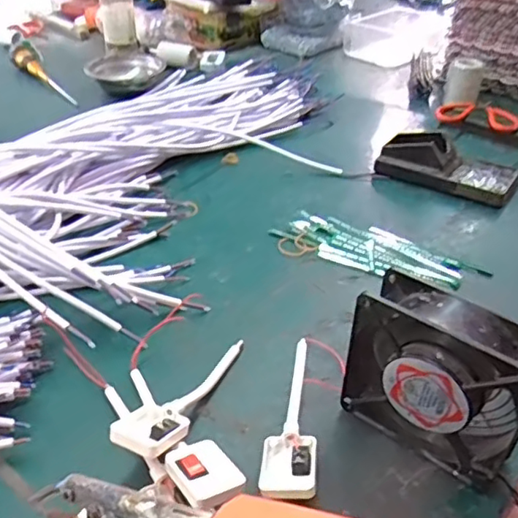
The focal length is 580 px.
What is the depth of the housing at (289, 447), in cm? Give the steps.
Edges: (300, 338), (297, 501)
Actual size ≈ 12.4 cm
Size in the image = √((300 - 297)² + (501 - 338)²) = 163 px
Depth = focal length × actual size / size in the image = 580 × 12.4 / 163 = 44.1 cm
